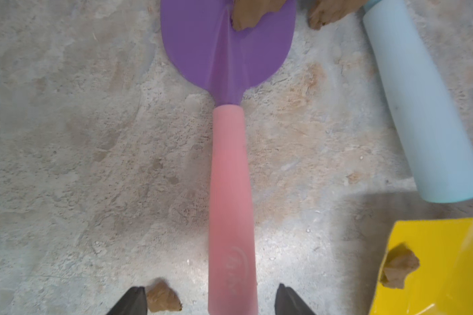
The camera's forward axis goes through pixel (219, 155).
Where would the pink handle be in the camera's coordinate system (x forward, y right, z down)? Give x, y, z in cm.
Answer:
(10.6, 0.9, 1.5)
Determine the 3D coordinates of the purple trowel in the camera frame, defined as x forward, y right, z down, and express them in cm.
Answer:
(12.2, -0.6, -7.2)
